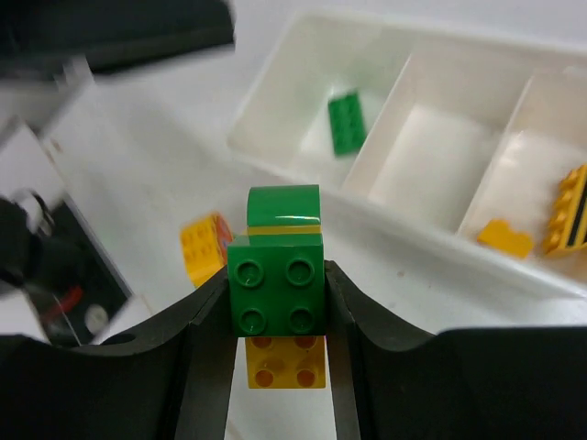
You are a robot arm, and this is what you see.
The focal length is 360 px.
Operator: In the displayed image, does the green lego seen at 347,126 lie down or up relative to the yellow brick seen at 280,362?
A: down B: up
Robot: B
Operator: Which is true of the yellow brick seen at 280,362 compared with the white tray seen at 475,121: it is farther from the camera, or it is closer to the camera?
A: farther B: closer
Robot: B
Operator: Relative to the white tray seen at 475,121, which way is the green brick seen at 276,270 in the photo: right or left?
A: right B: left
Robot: B
